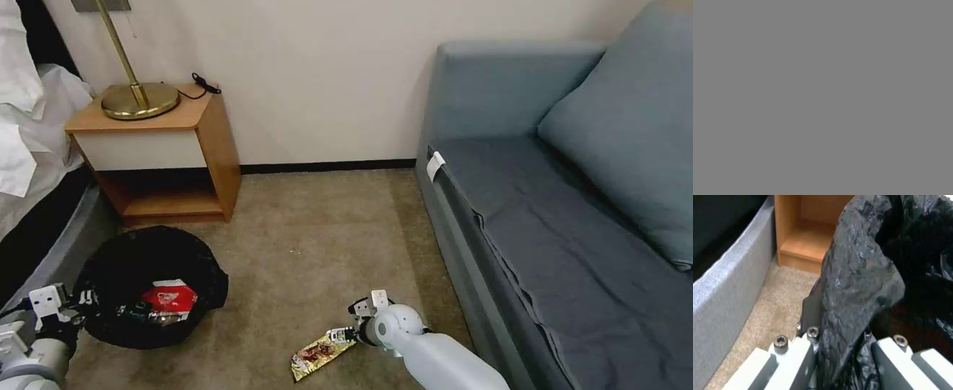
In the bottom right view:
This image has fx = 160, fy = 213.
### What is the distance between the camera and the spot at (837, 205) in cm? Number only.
85.5

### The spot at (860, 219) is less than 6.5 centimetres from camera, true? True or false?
false

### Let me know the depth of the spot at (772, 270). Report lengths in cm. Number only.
71.8

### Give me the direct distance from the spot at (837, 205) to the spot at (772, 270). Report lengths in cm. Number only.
42.3

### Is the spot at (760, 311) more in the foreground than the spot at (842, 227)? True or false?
false

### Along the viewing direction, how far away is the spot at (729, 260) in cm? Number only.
42.8

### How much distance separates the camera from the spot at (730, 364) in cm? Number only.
44.3

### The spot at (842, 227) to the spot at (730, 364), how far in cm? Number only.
45.5

